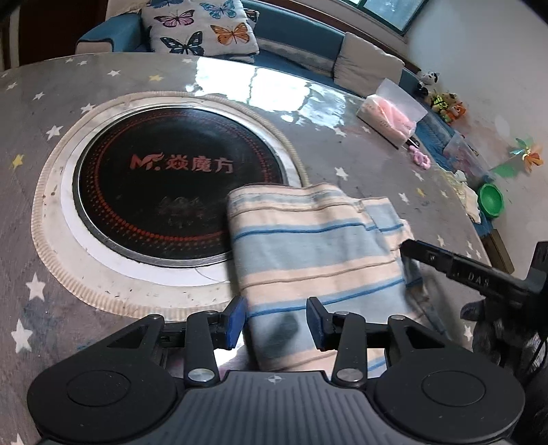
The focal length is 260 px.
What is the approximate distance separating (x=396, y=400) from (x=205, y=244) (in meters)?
0.19

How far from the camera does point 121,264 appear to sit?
0.17m

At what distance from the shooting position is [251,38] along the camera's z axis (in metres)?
1.12

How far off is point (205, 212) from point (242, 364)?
137 mm

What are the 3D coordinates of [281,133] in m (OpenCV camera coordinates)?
(0.010, -0.151, 0.336)

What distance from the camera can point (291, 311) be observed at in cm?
17.9

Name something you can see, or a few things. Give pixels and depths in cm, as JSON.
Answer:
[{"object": "round counter", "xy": [308, 136], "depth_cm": 35.7}, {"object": "striped cloth", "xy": [315, 239], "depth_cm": 21.9}, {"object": "butterfly pillow", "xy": [202, 27], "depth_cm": 95.2}, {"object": "blue sofa", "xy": [301, 45], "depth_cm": 140.6}, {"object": "black round stove plate", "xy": [171, 178], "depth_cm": 23.2}]

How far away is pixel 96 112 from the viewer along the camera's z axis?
9.38 inches

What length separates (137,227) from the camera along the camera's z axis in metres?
0.19

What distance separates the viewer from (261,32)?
4.193ft

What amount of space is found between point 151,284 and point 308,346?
12.4cm

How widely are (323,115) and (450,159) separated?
164.1 centimetres

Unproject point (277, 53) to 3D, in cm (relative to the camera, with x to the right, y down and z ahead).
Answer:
(2.4, -131.2, 142.9)

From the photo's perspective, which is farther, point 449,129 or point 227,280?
point 449,129

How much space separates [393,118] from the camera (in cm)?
44.9

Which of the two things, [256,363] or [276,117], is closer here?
[256,363]

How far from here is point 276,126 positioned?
0.34 meters
